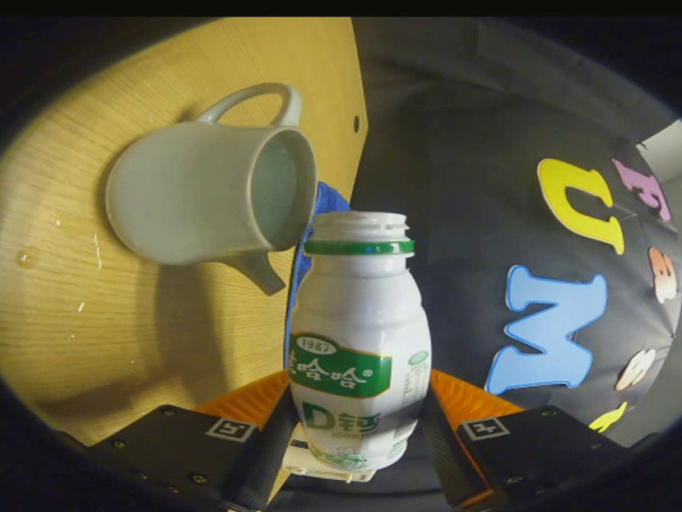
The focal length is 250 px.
Operator: which of pixel column 529, row 371 and pixel column 413, row 319 does the camera see from farther away
Robot: Pixel column 529, row 371.
Operator: what is distance of pixel column 394, row 210 to the camera
Give it in millimetres.
Robot: 511 mm.
Operator: Need depth of pixel column 357, row 467 from the camera. Give it in millimetres.
Robot: 83 mm.
Operator: How far into the scene is pixel column 395, row 386, counting from the camera (millimetres)?
Robot: 81 mm.
Operator: Range to pixel column 336, row 276 (millimetres)?
Robot: 85 mm.
Operator: How far off is pixel column 362, row 326 from whoever took this picture (millimetres)?
Robot: 79 mm.
Operator: Roughly how far is pixel column 394, row 210 from pixel column 413, row 319 in the actual scene (millimetres)?
Robot: 454 mm.
Operator: Based on this photo, what's the distance between pixel column 357, row 467 and pixel column 362, row 326 (millimetres)?
Robot: 99 mm.
